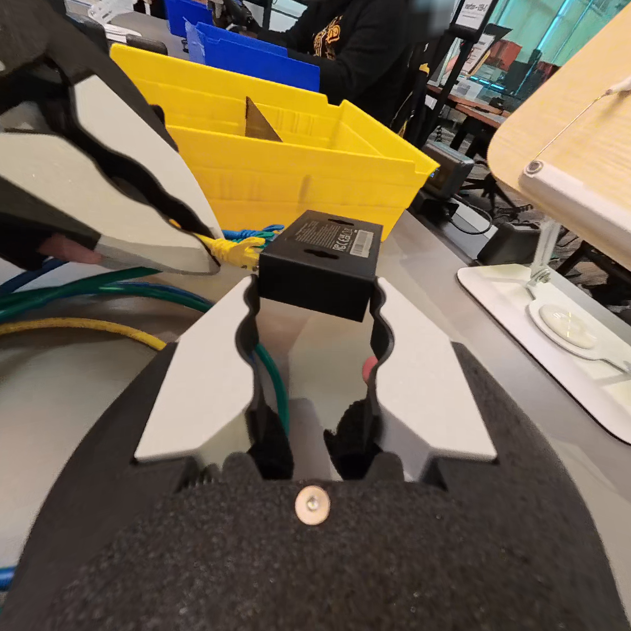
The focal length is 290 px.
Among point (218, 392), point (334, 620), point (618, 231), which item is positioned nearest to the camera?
point (334, 620)

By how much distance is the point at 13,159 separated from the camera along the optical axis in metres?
0.100

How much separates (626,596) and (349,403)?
180mm

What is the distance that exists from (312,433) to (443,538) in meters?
0.137

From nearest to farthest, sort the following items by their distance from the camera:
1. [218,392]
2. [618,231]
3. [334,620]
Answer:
[334,620] < [218,392] < [618,231]

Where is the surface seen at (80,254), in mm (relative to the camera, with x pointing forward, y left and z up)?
(128, 105, 28)

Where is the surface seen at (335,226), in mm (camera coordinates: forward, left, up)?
(168, -12, 53)

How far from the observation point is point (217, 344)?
0.091 m

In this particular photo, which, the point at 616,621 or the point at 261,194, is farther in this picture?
the point at 261,194

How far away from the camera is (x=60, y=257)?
0.423ft

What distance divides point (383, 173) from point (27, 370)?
29.8cm

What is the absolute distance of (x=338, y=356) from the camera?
0.222 meters

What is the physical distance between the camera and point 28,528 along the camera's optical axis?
121 mm

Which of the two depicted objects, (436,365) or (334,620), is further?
(436,365)

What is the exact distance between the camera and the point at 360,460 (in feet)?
0.559

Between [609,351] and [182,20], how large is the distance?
1641 mm

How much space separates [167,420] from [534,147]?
353mm

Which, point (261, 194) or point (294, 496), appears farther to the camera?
point (261, 194)

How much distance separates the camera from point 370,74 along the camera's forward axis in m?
0.922

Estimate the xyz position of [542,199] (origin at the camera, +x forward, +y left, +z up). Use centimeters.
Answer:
(24.3, -19.6, 10.1)

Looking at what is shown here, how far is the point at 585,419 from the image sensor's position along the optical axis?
0.804 ft

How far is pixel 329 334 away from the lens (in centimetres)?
23.5

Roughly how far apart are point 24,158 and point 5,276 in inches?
5.56
